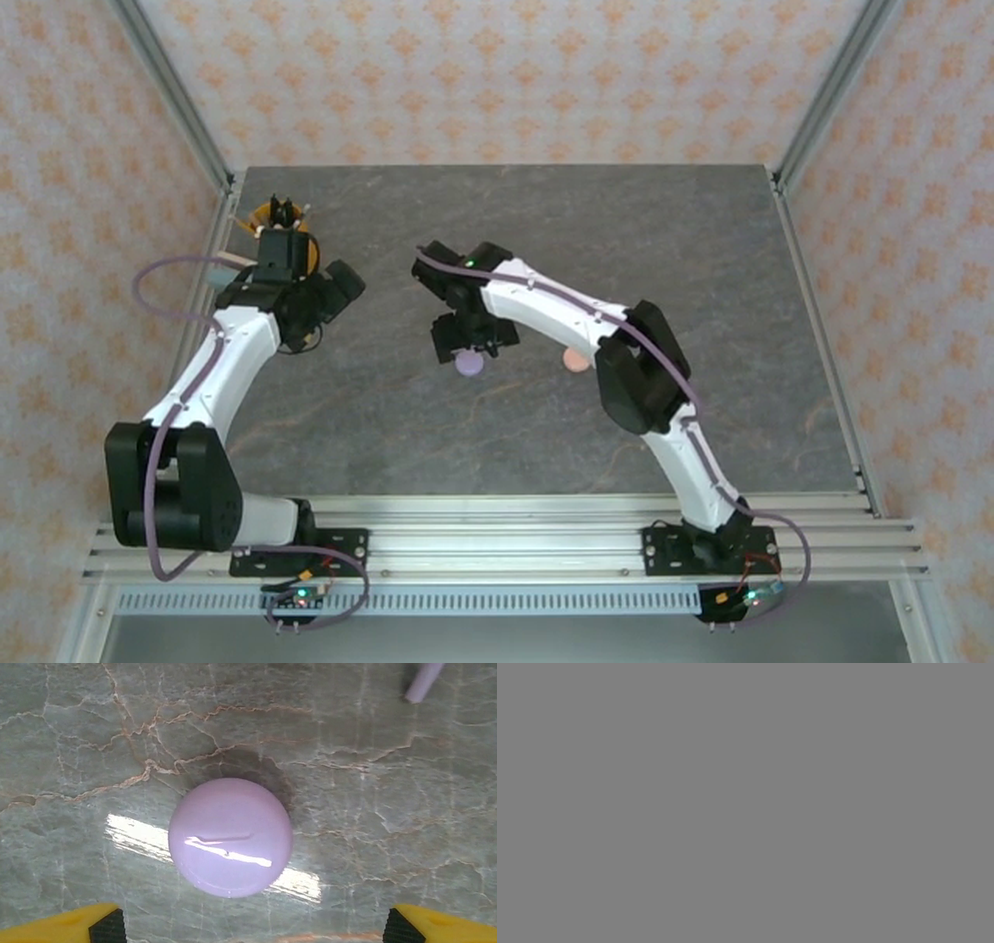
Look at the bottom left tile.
[request] So how far away from us is the round lilac charging case at pixel [230, 837] in this picture? Tell me briefly.
[reply] Looking through the camera, the round lilac charging case at pixel [230, 837] is about 123mm away.
[request] Are you pointing at the round lilac charging case at pixel [230, 837] closely enough that the miss is under 20mm?
[reply] yes
